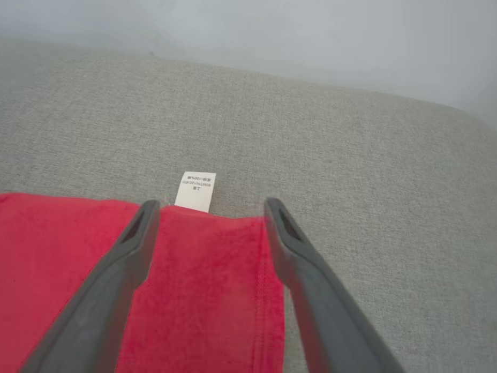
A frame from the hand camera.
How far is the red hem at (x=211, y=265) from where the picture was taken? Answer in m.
~0.173 meters

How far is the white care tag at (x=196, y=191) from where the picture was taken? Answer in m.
~0.203 meters

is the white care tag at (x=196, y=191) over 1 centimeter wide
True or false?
True

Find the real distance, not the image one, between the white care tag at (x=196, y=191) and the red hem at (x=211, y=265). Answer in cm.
~6.0 centimeters

